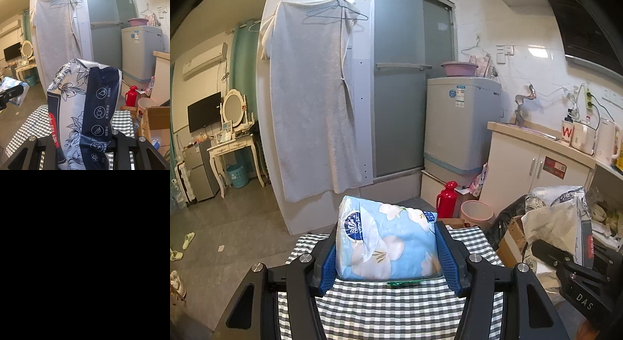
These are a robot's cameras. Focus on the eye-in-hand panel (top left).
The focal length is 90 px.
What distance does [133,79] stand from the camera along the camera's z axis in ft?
3.563

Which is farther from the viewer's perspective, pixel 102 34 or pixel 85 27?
pixel 102 34

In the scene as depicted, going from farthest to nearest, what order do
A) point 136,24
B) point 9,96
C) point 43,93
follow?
1. point 43,93
2. point 136,24
3. point 9,96

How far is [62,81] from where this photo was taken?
0.230 ft

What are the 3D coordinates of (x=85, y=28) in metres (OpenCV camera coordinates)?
(-0.001, -0.748, 1.050)

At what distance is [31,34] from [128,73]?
137.8cm

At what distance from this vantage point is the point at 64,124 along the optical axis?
65mm

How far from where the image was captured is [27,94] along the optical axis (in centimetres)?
205.5

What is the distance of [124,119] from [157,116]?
0.163 m

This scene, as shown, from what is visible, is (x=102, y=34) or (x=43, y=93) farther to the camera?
(x=43, y=93)

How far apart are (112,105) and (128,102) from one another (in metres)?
1.121

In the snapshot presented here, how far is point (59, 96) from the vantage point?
69 mm

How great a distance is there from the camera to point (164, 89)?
69.7 centimetres

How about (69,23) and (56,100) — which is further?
(69,23)

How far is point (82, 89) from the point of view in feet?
0.231

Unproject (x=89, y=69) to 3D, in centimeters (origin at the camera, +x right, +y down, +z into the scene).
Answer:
(0.4, -1.2, 7.2)

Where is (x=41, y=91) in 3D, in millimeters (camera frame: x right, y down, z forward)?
(-1058, 154, 2075)

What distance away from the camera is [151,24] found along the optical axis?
2.946 feet

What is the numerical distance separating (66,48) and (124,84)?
97.8cm

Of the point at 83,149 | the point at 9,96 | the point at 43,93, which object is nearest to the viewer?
the point at 83,149

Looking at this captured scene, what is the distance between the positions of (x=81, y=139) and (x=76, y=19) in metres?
1.269

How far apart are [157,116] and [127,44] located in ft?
3.310

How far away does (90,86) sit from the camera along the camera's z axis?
0.071 meters
